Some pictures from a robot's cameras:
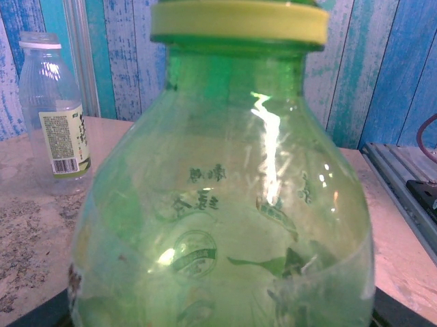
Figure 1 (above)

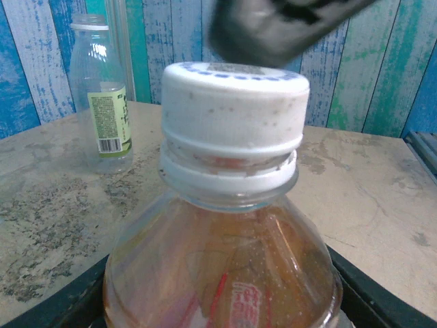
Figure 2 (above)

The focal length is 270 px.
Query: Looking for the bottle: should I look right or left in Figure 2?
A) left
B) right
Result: A
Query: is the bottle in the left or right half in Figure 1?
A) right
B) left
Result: B
